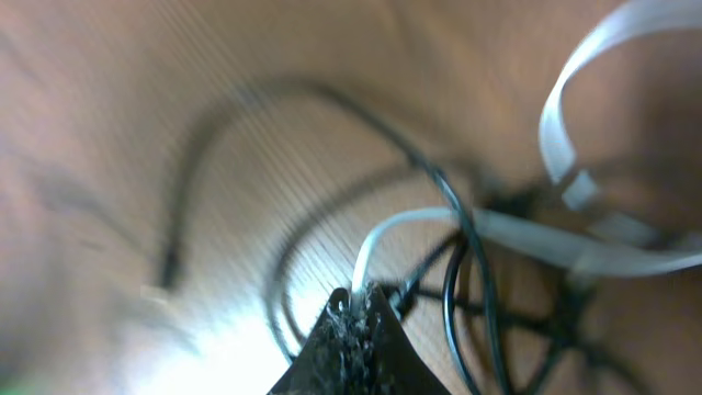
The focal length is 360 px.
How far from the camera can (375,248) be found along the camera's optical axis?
0.170m

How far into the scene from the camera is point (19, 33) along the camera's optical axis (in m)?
0.252

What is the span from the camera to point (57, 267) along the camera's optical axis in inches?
8.64

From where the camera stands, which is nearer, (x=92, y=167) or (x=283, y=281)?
(x=283, y=281)

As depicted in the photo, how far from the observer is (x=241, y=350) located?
7.16 inches

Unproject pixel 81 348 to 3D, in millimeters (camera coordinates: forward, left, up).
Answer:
(208, 157, -90)

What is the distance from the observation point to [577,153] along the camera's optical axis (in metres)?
0.152

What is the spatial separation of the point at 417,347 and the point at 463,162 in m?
0.086

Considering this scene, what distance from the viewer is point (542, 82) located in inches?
6.24

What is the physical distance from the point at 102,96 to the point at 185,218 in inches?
4.11

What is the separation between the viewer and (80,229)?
21.8 centimetres

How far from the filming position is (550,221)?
0.498 feet

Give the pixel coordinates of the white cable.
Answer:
[377, 233]

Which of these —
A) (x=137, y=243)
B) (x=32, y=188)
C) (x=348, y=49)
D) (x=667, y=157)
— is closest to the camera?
(x=667, y=157)

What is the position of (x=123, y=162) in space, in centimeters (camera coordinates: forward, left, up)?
(21.5, 13.7, 2.0)

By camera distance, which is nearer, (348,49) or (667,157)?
(667,157)

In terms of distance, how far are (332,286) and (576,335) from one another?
0.347 ft

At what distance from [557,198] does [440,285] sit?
0.207 feet
